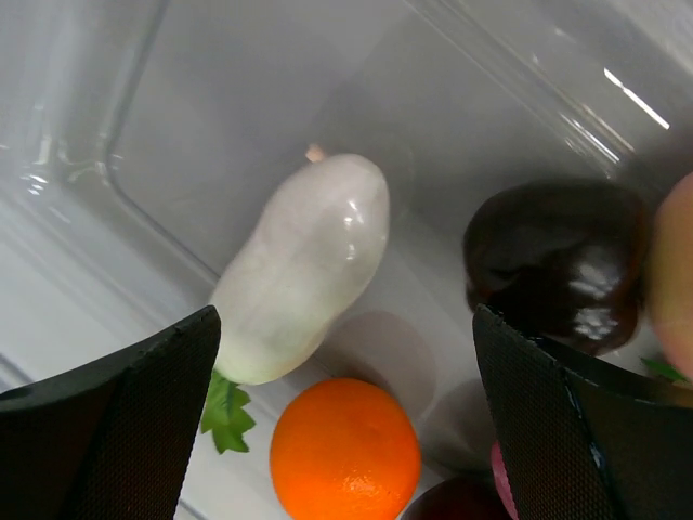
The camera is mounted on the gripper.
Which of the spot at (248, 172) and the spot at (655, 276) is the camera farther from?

The more distant is the spot at (248, 172).

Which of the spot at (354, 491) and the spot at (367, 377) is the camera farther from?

The more distant is the spot at (367, 377).

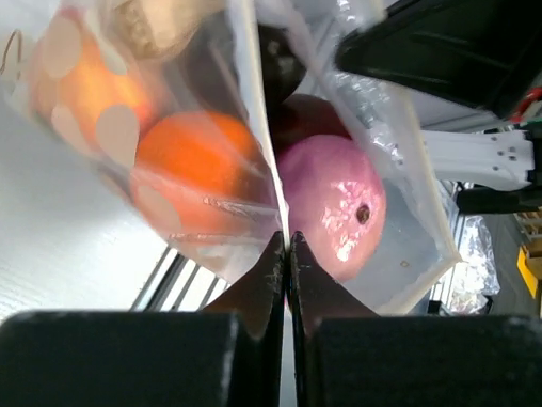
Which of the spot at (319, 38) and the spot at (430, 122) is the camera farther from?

The more distant is the spot at (430, 122).

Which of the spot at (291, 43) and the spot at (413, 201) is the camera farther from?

The more distant is the spot at (413, 201).

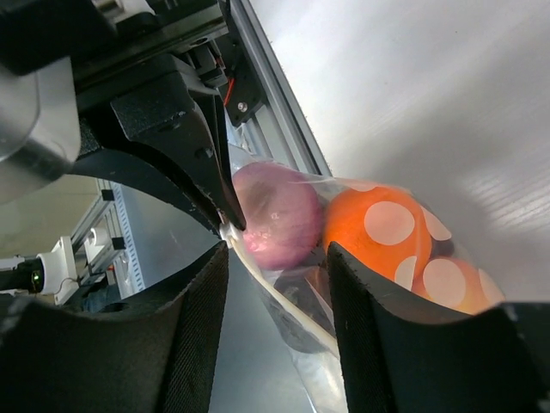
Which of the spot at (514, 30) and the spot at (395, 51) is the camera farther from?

The more distant is the spot at (395, 51).

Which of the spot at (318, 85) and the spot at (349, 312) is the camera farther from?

The more distant is the spot at (318, 85).

